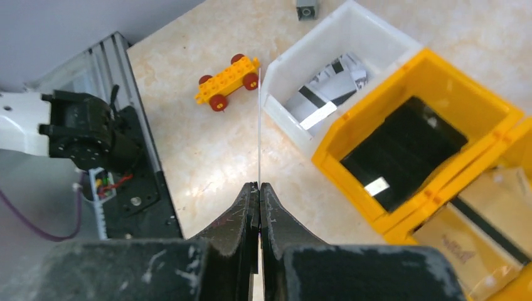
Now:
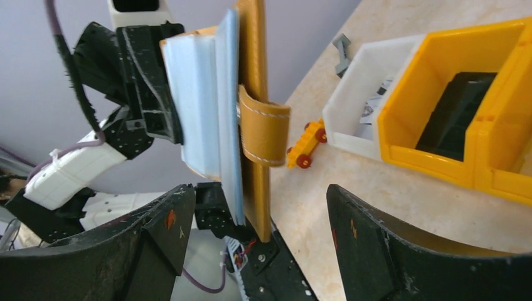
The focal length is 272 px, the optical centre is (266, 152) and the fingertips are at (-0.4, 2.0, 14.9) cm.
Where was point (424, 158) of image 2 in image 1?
[353, 185]
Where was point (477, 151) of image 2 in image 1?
[407, 218]
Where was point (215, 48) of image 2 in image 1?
out of view
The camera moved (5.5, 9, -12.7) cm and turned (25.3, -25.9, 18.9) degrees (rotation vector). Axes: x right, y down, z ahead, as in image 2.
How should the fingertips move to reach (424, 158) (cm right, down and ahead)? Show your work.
Same point in image 1: (353, 185)
Lens distortion: small
Without the rotation = (353, 185) rotated by (-25.3, 25.9, -18.9) degrees = (598, 284)
Parallax in x = 598 - 424 = 174 px
Pixels from centre = 598 - 266 = 332 px
Depth = (focal length * move right - pixels from centre * move ahead) / parallax = (272 * 5.5 - 332 * (-12.7)) / 174 = (1496 - (-4216.4)) / 174 = 5712.4 / 174 = 32.8 cm
Right of the camera: about 19.2 cm
Down from the camera: about 0.7 cm
Offset = (right, down, depth) - fingertips = (19.2, 0.7, 32.8) - (-0.4, 2.0, 14.9) = (19.6, -1.3, 17.9) cm
Between the fingers? no
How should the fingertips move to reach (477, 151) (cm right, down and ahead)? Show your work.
Same point in image 1: (407, 218)
Lens distortion: small
Without the rotation = (407, 218) rotated by (-25.3, 25.9, -18.9) degrees = (782, 329)
Parallax in x = 782 - 477 = 305 px
Pixels from centre = 782 - 266 = 516 px
Depth = (focal length * move right - pixels from centre * move ahead) / parallax = (272 * 5.5 - 516 * (-12.7)) / 305 = (1496 - (-6553.2)) / 305 = 8049.2 / 305 = 26.4 cm
Right of the camera: about 20.8 cm
Down from the camera: about -0.1 cm
Offset = (right, down, depth) - fingertips = (20.8, -0.1, 26.4) - (-0.4, 2.0, 14.9) = (21.2, -2.1, 11.5) cm
Between the fingers? no
